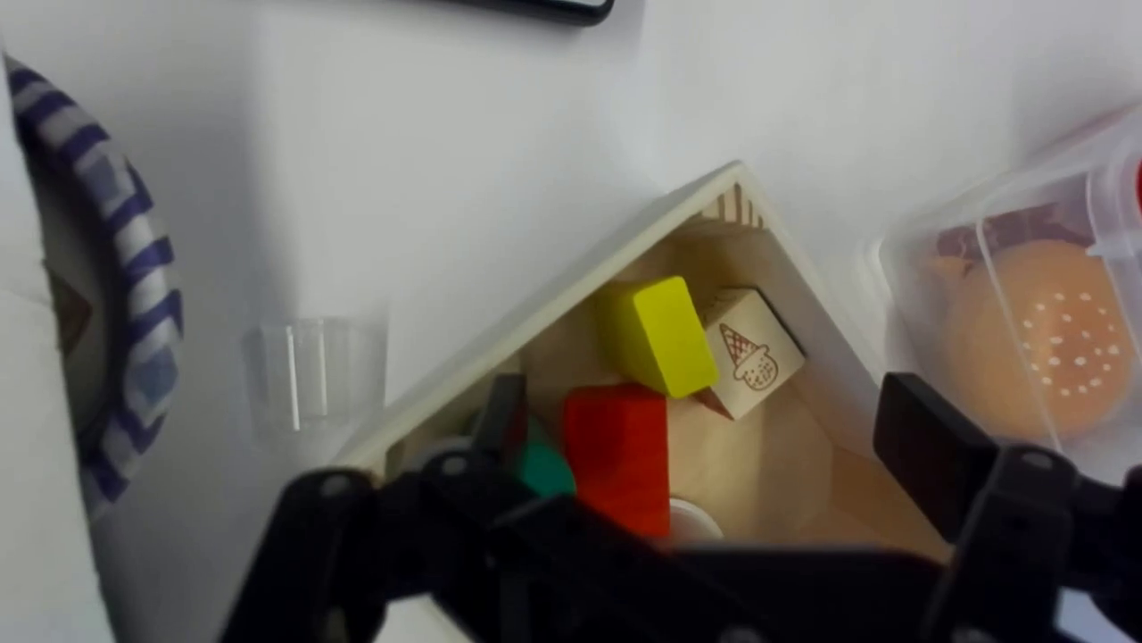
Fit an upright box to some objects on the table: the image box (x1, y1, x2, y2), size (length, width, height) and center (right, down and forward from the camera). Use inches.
1. clear plastic piece: [243, 318, 385, 439], [1.7, 1.4, 0.7], [-3.2, 0.7, 8.1] in

